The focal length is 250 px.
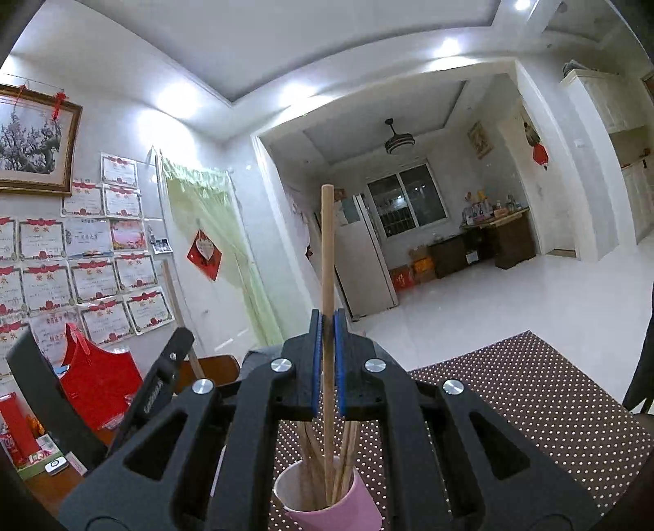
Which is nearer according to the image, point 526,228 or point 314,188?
point 526,228

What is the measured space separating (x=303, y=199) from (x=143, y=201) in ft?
7.95

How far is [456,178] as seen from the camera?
3.98 metres

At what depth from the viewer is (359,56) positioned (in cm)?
171.8

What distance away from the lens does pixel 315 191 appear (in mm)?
4241

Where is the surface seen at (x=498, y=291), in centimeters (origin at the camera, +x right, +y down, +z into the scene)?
(196.5, 40.8, 235.6)

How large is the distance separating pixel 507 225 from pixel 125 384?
390.5 cm

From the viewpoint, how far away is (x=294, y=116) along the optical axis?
2227 millimetres

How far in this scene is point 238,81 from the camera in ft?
5.66

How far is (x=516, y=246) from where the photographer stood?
8.884ft

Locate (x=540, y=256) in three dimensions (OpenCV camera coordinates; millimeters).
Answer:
(3018, 27, 2584)

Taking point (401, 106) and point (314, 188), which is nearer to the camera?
point (401, 106)

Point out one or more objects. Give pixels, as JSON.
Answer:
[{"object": "dotted mat", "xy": [531, 409]}, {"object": "pink cup", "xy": [348, 511]}]

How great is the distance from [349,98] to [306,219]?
1665 mm

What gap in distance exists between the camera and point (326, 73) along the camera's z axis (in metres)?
1.86

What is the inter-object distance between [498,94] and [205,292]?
4012mm

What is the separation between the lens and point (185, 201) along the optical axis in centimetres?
165.3

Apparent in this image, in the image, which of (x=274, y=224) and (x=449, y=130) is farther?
(x=449, y=130)
